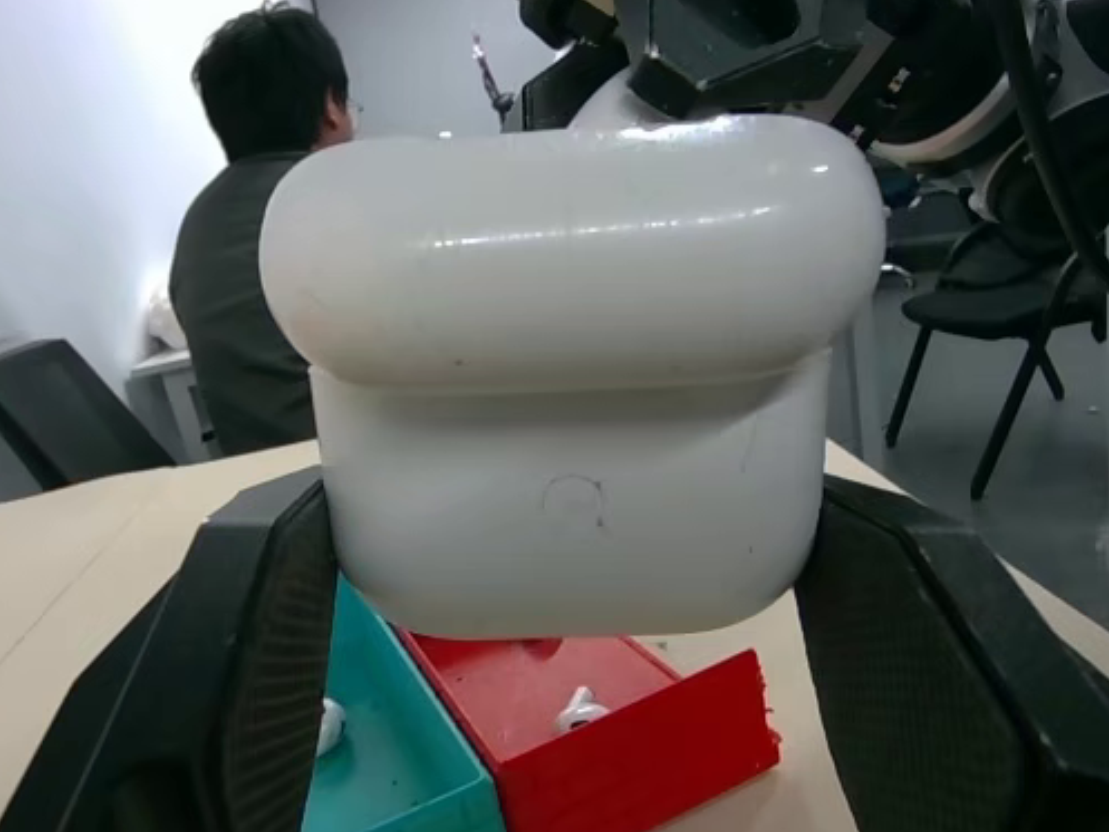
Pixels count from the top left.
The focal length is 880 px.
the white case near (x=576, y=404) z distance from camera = 8.2 cm
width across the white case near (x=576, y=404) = 5.1 cm
